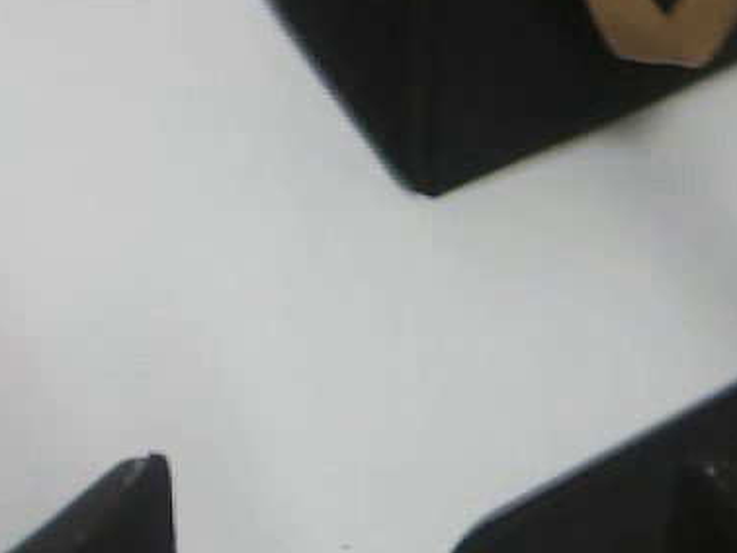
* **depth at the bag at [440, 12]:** 35.6 cm
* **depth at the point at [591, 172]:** 43.5 cm
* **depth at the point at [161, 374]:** 36.3 cm
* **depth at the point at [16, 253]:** 38.5 cm
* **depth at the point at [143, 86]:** 43.8 cm
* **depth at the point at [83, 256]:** 38.7 cm
